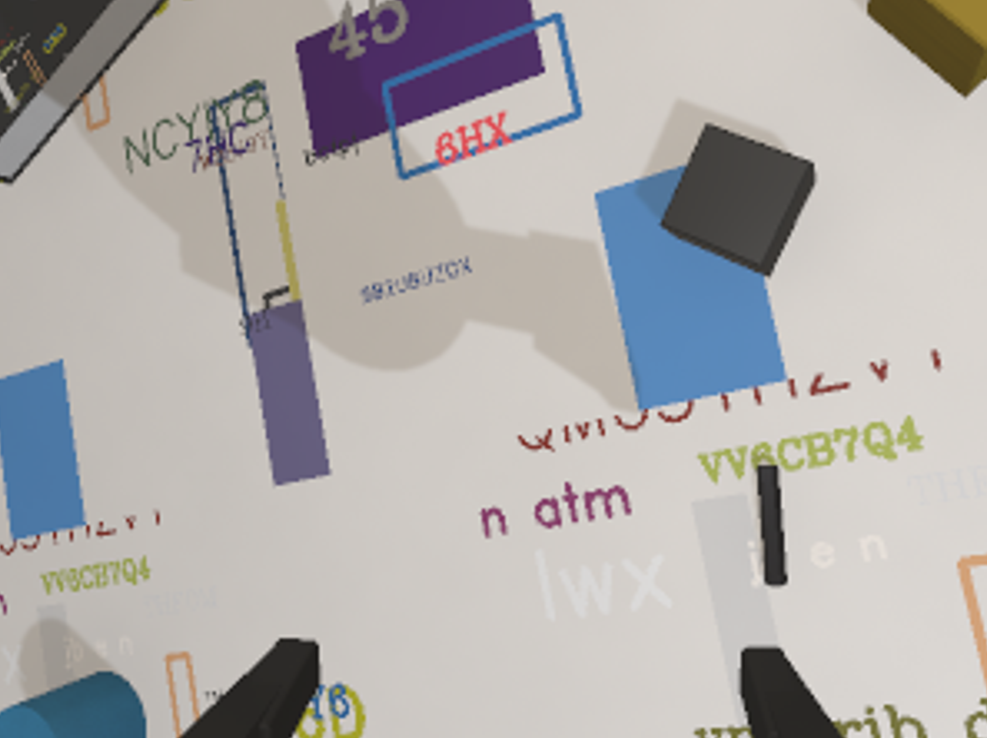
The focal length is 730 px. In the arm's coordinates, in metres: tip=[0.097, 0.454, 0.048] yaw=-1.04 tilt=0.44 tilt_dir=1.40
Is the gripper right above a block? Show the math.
Block: at (739, 197)
Where the gripper would land: (653, 554)
Gap right in the image ≈ 0.028 m
Gap up in the image ≈ 0.105 m
Image right, in the arm's axes = (cos(yaw), sin(yaw)) = (cos(-1.04), sin(-1.04)) = (0.506, -0.862)
Image up, in the arm's axes = (-sin(yaw), cos(yaw)) = (0.862, 0.506)
Move = gap right · image right + gap up · image up = 0.028 · (0.506, -0.862) + 0.105 · (0.862, 0.506) = (0.105, 0.029) m
New position = tip + move = (0.097, 0.454) + (0.105, 0.029) = (0.202, 0.483) m
Distance to move = √(0.105² + 0.029²) = 0.109 m
Lined up (within 0.02 m)? 0.109 ≥ 0.02, so no
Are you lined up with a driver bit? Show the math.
Driver bit: at (772, 526)
Where the gripper would land: (653, 554)
Gap right in the image ≈ 0.037 m
Gap up in the image ≈ 0.013 m
Image right, in the arm's axes = (cos(yaw), sin(yaw)) = (cos(-1.04), sin(-1.04)) = (0.506, -0.862)
Image up, in the arm's axes = (-sin(yaw), cos(yaw)) = (0.862, 0.506)
Move = gap right · image right + gap up · image up = 0.037 · (0.506, -0.862) + 0.013 · (0.862, 0.506) = (0.030, -0.025) m
New position = tip + move = (0.097, 0.454) + (0.030, -0.025) = (0.127, 0.429) m
Distance to move = √(0.030² + (-0.025)²) = 0.039 m
Lined up (within 0.02 m)? 0.039 ≥ 0.02, so no
